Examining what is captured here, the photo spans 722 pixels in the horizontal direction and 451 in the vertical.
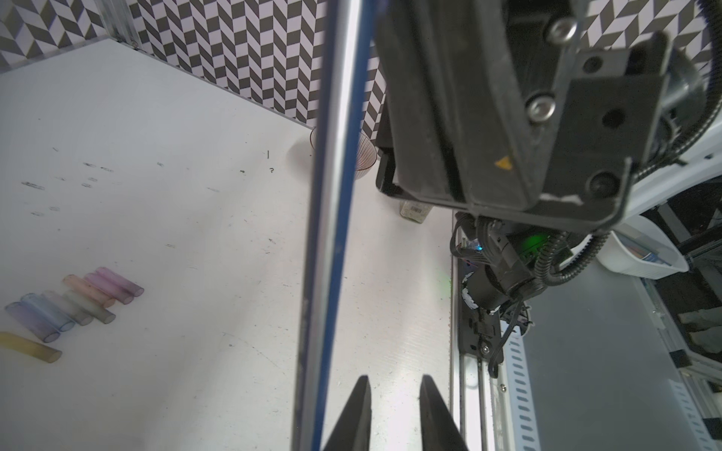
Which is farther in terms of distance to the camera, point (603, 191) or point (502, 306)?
point (502, 306)

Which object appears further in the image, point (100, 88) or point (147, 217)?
point (100, 88)

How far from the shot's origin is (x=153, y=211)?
32.5cm

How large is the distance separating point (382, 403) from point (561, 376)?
29.9 cm

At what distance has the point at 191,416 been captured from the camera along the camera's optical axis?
0.771 ft

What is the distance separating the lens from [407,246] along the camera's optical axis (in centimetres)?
44.2

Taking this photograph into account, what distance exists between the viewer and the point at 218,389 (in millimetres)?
252

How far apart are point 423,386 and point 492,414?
32.3 cm

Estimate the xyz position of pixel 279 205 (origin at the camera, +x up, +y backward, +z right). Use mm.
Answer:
(53, -395, -162)

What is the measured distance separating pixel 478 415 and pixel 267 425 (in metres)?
0.25

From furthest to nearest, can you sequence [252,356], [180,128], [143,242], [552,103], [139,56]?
[139,56]
[180,128]
[143,242]
[252,356]
[552,103]

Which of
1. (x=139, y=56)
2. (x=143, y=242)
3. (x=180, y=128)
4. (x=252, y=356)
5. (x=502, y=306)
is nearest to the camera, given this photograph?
(x=252, y=356)

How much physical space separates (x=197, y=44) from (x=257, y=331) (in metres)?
0.57

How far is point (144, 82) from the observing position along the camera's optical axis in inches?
17.35

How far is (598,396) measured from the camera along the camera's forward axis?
400 mm

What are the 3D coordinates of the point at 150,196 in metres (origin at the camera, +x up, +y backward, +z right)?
(0.057, -0.334, -0.309)

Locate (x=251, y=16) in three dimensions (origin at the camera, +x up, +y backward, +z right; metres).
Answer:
(0.396, -0.472, -0.247)

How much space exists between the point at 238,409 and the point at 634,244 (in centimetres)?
84.9

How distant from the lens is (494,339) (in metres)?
0.38

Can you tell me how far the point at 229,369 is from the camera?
0.26 metres

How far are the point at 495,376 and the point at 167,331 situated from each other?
402 mm

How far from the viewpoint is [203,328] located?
275 mm

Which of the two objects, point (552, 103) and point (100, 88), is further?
point (100, 88)
